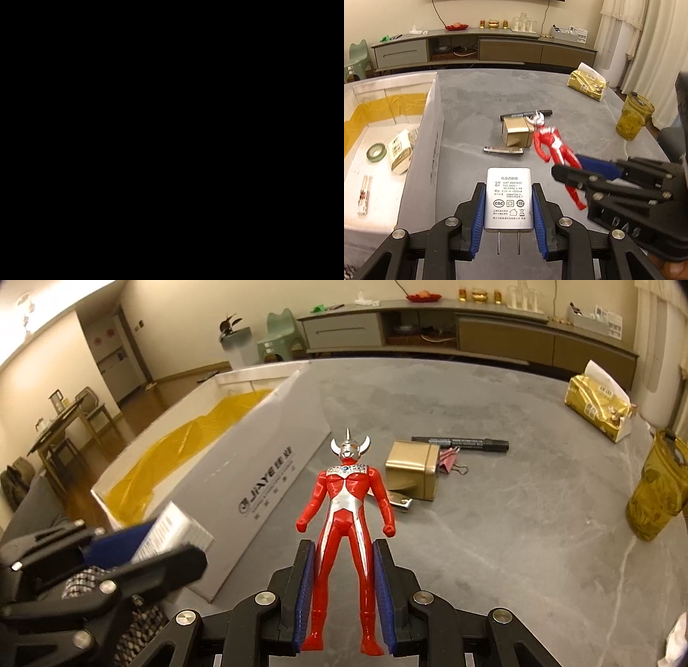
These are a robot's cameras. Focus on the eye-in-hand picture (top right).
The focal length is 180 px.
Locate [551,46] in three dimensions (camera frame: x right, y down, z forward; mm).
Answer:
(334, -860, 1473)

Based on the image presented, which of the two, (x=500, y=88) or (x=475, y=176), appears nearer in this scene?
(x=475, y=176)

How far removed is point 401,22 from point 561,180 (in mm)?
2149

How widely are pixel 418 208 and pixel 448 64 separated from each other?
71.82 inches

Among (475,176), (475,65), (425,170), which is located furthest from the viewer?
(475,65)

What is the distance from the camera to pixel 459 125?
1.272ft

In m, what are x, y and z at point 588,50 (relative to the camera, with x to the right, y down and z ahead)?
(0.739, -0.896, 1.518)

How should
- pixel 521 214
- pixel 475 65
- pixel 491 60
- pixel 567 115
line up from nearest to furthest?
pixel 521 214 → pixel 567 115 → pixel 491 60 → pixel 475 65

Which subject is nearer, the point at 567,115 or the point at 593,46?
the point at 567,115

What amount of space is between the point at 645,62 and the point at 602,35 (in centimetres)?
52.4

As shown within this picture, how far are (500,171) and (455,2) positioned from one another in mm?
1946

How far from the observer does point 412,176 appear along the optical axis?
0.504 feet

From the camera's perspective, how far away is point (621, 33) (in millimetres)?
1304

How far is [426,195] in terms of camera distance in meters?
0.20

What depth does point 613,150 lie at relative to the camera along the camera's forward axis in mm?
389

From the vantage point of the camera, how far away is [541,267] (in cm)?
19.6

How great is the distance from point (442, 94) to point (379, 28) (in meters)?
1.89

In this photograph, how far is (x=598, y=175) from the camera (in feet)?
0.43

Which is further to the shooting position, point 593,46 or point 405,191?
point 593,46

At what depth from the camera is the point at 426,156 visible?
21.4 cm

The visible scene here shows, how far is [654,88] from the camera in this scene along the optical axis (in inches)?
52.18

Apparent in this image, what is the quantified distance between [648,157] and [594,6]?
77.72 inches

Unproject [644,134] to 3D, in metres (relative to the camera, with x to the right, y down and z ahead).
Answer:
(0.409, -0.019, 0.461)
